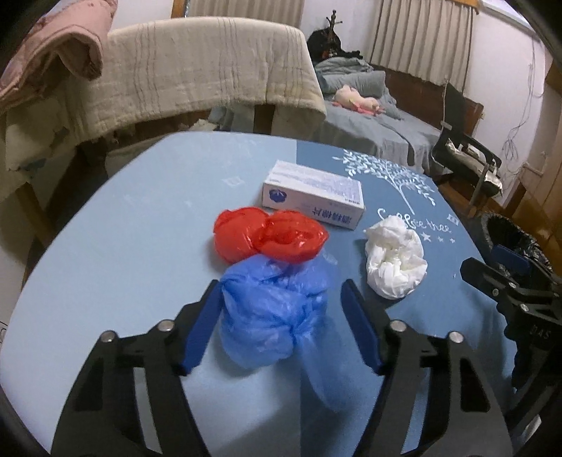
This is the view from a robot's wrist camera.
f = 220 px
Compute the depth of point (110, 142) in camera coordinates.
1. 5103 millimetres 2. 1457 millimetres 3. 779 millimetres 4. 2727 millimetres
2
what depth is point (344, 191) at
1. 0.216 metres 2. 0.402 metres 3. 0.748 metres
1
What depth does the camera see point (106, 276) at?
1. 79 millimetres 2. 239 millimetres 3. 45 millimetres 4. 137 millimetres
4
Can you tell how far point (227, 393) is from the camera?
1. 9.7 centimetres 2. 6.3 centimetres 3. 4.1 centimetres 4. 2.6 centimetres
1
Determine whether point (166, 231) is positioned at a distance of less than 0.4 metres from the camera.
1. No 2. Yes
2
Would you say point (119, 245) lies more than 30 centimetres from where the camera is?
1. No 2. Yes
1
